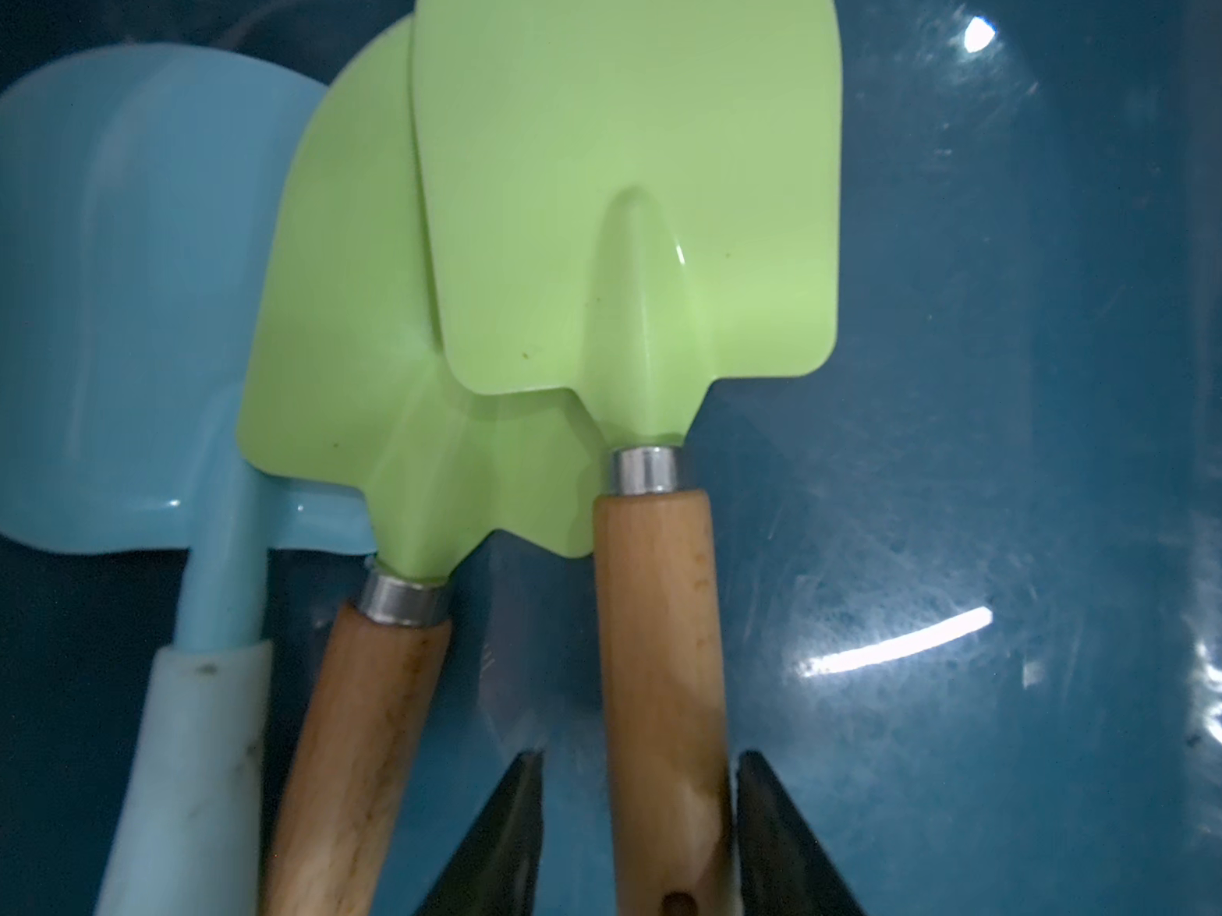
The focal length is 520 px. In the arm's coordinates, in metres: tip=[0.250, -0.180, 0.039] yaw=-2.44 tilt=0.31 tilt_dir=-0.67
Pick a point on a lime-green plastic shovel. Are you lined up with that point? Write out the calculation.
Lime-green plastic shovel: pixel (355, 411)
Spot straight below the gripper: (649, 734)
Error right in the picture ≈ -0.054 m
Error up in the picture ≈ 0.054 m
Picture right, in the arm's axes = (cos(yaw), sin(yaw)) = (cos(-2.44), sin(-2.44)) = (-0.764, -0.645)
Picture up, in the arm's axes = (-sin(yaw), cos(yaw)) = (0.645, -0.764)
Move = error right × picture right + error up × picture up = -0.054 × (-0.764, -0.645) + 0.054 × (0.645, -0.764) = (0.076, -0.006) m
Goal = tip + move = (0.250, -0.180) + (0.076, -0.006) = (0.326, -0.186) m
Distance to move = √(0.076² + (-0.006)²) = 0.076 m
Lined up (within 0.02 m)? 0.076 ≥ 0.02, so no
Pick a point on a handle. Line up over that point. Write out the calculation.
Handle: pixel (652, 765)
Spot straight below the gripper: (649, 734)
Error right in the picture ≈ 0.002 m
Error up in the picture ≈ 0.007 m, after correcting for the viewing angle (in raw pixels, the point is below the landing spot)
Picture right, in the arm's axes = (cos(yaw), sin(yaw)) = (cos(-2.44), sin(-2.44)) = (-0.764, -0.645)
Picture up, in the arm's axes = (-sin(yaw), cos(yaw)) = (0.645, -0.764)
Move = error right × picture right + error up × picture up = 0.002 × (-0.764, -0.645) + 0.007 × (0.645, -0.764) = (0.003, -0.007) m
Goal = tip + move = (0.250, -0.180) + (0.003, -0.007) = (0.253, -0.187) m
Distance to move = √(0.003² + (-0.007)²) = 0.008 m
Lined up already (within 0.02 m)? 0.008 < 0.02, so yes
